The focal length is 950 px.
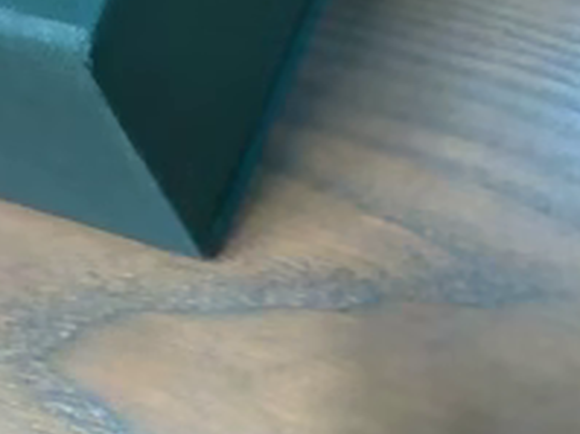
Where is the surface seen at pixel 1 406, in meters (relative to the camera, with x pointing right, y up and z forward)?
(-0.058, -0.038, 0.200)

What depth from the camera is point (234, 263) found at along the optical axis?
20.4cm

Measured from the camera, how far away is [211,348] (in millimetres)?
198

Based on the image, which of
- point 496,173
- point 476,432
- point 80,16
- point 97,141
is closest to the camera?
point 80,16

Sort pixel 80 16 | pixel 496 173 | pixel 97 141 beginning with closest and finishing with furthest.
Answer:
pixel 80 16 < pixel 97 141 < pixel 496 173

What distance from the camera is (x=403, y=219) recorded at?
202 mm

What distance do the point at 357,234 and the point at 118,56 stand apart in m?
0.077

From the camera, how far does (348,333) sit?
19.4 cm

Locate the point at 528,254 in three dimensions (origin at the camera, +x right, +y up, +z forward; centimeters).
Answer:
(4.9, -0.8, 19.4)

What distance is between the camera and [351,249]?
0.201 metres

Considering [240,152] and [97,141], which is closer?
[97,141]

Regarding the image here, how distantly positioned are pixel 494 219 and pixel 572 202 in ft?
0.056

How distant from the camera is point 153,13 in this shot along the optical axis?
0.486 ft

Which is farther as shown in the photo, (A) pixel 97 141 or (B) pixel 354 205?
(B) pixel 354 205

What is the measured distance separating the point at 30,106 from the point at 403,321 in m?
0.084

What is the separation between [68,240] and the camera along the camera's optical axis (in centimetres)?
21.3

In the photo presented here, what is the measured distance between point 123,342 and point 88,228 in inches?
1.10

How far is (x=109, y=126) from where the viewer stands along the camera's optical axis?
0.506 feet

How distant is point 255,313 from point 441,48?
0.075 metres

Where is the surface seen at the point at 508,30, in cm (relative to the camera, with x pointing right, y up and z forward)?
(5.1, 4.4, 21.7)

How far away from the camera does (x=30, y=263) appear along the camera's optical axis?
0.212 meters

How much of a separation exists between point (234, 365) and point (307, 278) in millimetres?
23

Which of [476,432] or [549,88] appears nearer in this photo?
[476,432]
